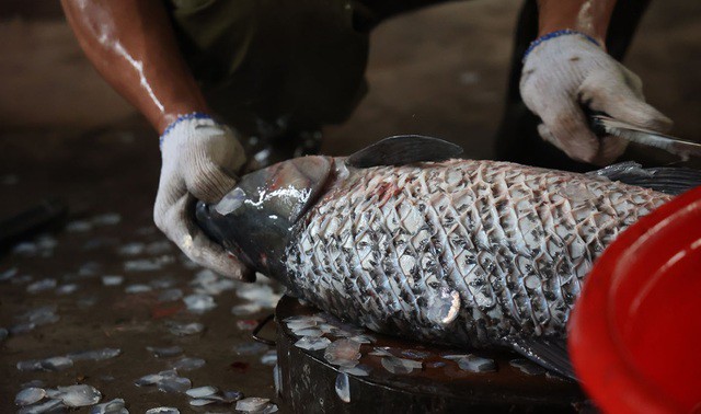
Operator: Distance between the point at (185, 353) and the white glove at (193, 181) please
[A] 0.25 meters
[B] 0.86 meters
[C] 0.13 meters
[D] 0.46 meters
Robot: A
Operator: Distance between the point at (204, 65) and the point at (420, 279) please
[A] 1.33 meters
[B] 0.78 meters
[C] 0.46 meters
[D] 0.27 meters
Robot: B
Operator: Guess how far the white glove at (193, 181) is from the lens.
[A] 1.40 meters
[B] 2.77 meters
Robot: A
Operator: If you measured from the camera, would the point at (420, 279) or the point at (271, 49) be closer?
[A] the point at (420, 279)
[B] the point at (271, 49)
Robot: A
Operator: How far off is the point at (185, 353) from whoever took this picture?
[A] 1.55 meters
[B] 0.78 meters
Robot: A
